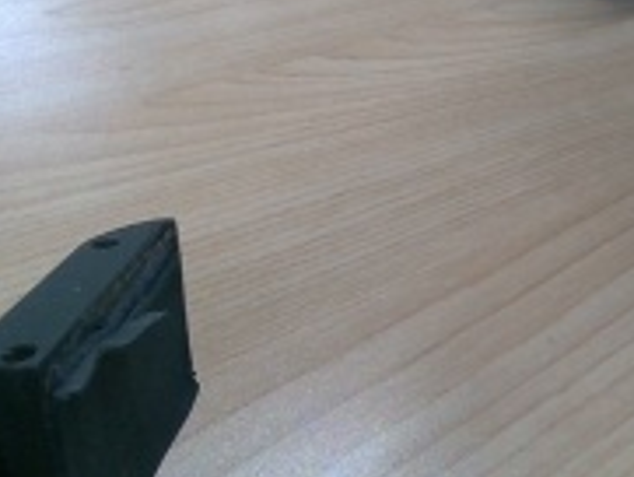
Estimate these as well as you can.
Say the depth of the surface at (415,433). I need it in mm. Digits only. 168
what's the real distance the surface at (628,306) to the surface at (537,443)
I need it in mm. Digits only. 55
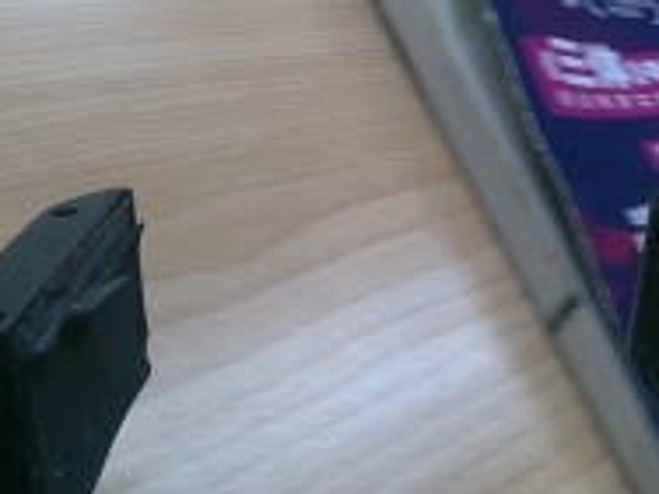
Say the depth of the surface at (124,75). I need it in mm. Digits only. 187
what's the real distance the surface at (317,148) to the surface at (362,43)
I need it in mm. Digits only. 46
